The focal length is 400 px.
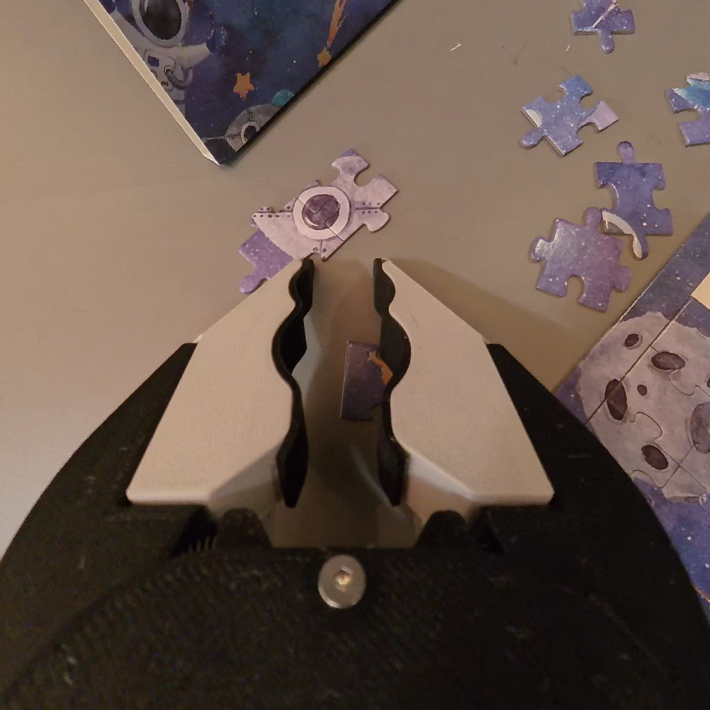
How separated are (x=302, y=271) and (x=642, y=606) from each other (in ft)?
0.340

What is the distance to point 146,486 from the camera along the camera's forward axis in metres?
0.067

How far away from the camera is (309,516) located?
0.469 ft

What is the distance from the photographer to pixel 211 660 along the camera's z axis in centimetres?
4.8

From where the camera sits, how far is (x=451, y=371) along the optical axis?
0.295 ft

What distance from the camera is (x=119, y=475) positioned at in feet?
0.226

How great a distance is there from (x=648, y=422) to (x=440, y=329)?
10.1 cm

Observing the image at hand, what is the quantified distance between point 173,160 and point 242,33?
0.055 meters

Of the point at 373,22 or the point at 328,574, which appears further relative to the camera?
the point at 373,22

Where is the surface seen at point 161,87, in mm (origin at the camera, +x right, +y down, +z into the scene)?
(-62, -86, 117)

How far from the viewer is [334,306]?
15.0 cm

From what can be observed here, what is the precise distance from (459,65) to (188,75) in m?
0.114

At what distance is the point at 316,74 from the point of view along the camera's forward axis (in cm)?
15.3

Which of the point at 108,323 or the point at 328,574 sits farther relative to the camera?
the point at 108,323

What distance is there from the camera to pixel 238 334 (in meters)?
0.098

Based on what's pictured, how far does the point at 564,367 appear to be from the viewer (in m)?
0.150

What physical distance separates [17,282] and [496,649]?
18.4cm

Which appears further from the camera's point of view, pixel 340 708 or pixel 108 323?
pixel 108 323

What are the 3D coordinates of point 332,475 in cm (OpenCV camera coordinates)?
(-0.8, 4.0, 14.5)

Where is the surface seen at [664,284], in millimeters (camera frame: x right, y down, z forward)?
(119, -29, 154)

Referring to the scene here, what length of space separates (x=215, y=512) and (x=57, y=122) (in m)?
0.181
